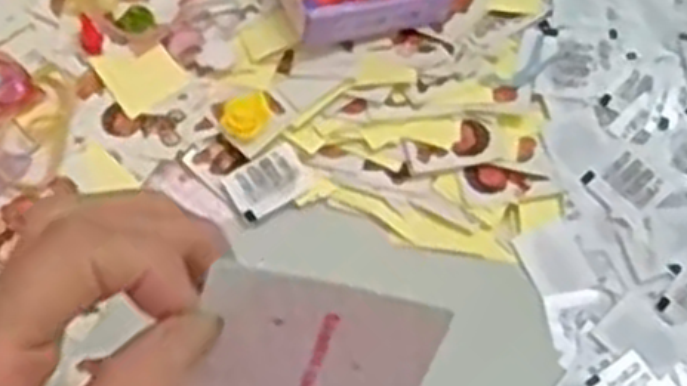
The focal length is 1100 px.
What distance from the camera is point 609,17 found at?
48.1 cm

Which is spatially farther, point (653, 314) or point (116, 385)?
point (653, 314)

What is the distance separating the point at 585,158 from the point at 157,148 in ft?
0.585

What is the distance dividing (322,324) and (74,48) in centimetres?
24.7

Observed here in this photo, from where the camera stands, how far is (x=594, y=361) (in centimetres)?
42.5

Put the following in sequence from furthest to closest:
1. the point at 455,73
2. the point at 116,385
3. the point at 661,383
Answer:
the point at 455,73
the point at 661,383
the point at 116,385

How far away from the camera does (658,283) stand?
0.433m

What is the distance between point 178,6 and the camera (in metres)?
0.492

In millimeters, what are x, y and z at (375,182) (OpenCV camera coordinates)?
(13, -4, 459)

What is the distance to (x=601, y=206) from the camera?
0.449 meters

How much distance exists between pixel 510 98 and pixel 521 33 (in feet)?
0.111

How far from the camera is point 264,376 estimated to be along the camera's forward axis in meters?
0.310

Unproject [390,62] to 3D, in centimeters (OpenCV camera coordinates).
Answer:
(2.0, -5.6, 46.9)

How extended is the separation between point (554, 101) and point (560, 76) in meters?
0.012

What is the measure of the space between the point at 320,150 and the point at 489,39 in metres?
0.091

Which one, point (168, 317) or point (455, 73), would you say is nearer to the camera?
point (168, 317)

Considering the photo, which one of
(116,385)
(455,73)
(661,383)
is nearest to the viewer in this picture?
(116,385)

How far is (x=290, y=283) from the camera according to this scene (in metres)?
0.283

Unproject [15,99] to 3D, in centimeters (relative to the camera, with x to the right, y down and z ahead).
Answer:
(-13.8, -3.9, 46.8)

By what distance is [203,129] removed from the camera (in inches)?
18.40

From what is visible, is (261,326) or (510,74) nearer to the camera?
(261,326)

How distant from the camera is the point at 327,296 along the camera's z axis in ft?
0.927

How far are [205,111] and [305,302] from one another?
0.658ft
